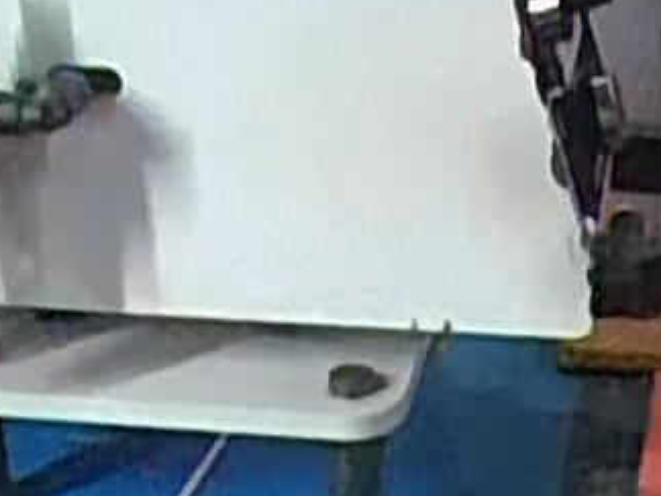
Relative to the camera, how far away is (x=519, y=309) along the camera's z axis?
0.55 m

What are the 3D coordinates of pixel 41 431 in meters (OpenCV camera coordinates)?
(-0.112, 0.071, 0.611)

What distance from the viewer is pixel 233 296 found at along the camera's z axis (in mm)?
575

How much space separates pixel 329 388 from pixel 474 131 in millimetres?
122

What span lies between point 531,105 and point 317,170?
78 mm

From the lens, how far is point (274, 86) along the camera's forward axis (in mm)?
543

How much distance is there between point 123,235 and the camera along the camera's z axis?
0.56 meters

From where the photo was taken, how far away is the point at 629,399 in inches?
27.58

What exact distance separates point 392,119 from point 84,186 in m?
0.11

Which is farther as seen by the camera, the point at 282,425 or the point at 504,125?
the point at 282,425

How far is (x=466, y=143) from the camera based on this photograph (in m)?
0.53

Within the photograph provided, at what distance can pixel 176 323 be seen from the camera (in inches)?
23.16

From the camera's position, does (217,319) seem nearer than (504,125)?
No

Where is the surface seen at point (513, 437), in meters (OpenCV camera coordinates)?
(0.078, 0.081, 0.676)

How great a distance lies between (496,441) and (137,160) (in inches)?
8.59

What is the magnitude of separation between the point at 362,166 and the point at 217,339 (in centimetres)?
9.5

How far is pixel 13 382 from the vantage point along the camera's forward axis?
23.60 inches

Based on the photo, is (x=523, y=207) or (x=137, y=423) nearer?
(x=523, y=207)

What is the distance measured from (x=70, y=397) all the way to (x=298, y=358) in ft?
0.29

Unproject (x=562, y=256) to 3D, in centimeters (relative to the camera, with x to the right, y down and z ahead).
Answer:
(7.9, 0.3, 54.3)

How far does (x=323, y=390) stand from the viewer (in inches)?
23.16
